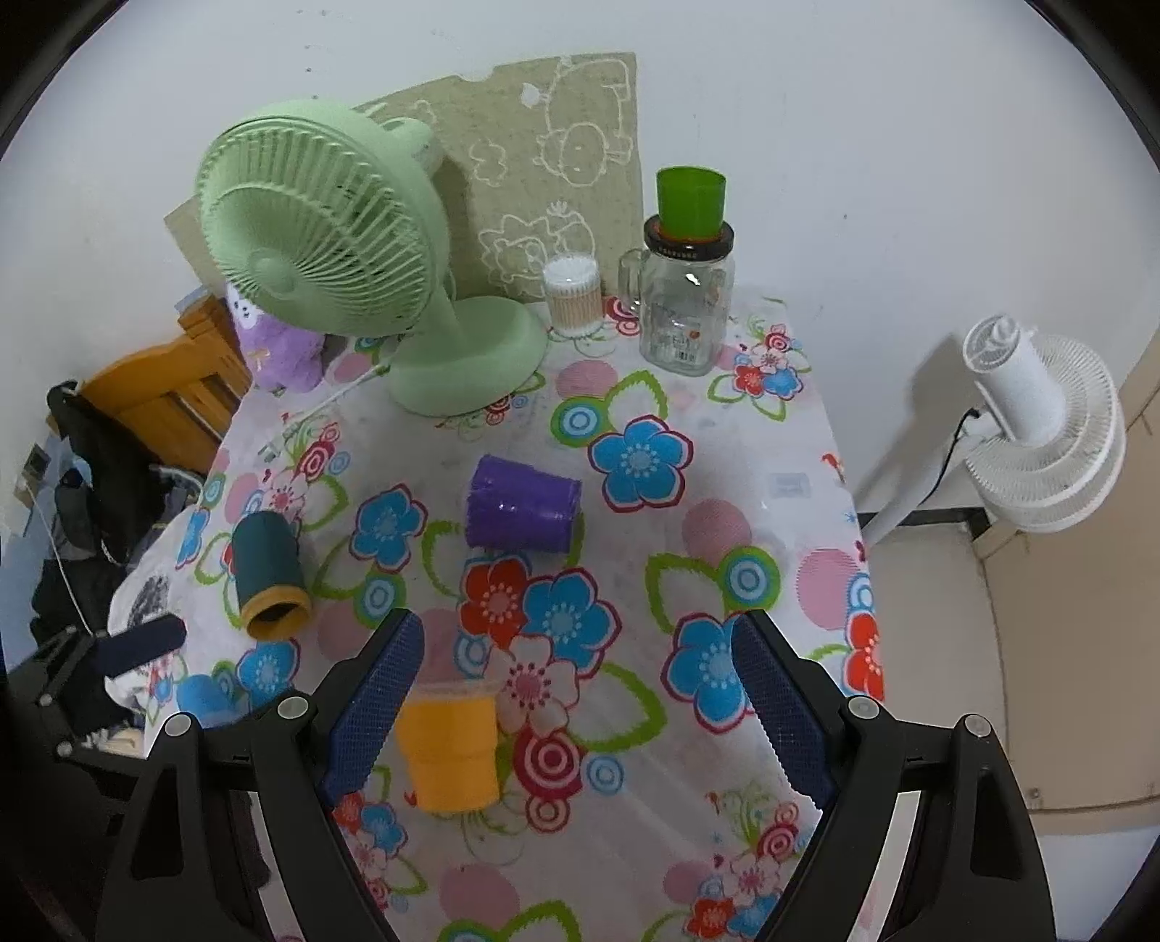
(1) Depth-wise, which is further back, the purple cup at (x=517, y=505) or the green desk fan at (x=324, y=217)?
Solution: purple cup
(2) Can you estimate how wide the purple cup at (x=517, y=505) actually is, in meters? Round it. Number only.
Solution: 0.07
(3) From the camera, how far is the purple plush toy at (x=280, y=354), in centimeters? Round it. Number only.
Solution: 42
